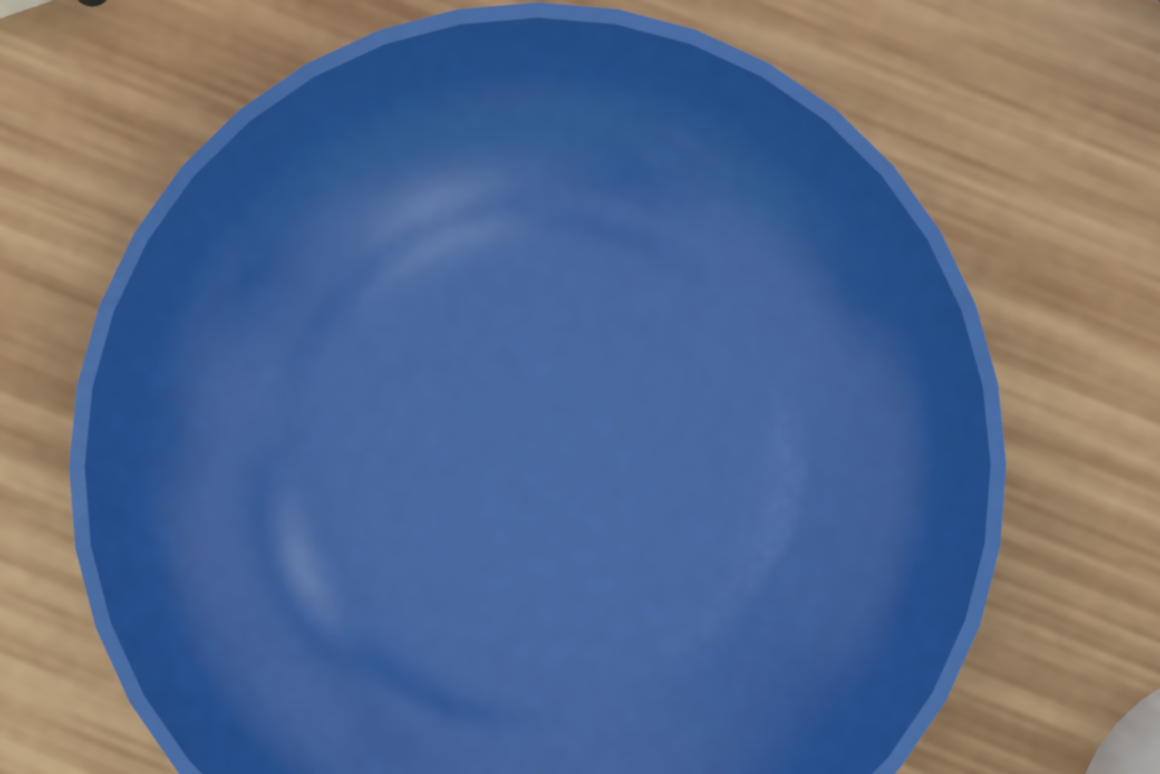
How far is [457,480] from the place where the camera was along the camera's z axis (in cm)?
42.7

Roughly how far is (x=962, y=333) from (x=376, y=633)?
0.442 ft

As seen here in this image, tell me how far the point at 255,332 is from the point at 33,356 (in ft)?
0.17

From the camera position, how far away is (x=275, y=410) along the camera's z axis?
0.42 meters

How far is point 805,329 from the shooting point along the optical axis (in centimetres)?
42.2

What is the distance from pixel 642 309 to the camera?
0.43 metres

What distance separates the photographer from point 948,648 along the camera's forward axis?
1.285 feet

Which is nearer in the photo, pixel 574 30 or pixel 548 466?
pixel 574 30

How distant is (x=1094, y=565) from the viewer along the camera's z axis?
43.2 centimetres

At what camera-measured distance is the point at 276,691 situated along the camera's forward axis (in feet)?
1.35

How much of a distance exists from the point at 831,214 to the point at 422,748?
136mm

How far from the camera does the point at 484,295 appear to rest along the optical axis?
1.409ft

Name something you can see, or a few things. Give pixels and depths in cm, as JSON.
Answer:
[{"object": "bowl", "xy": [537, 420], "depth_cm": 42.8}]

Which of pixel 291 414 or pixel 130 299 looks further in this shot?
pixel 291 414

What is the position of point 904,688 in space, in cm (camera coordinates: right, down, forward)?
(6.3, 5.8, 39.7)

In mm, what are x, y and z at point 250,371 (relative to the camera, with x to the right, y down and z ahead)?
(-68, -3, 420)
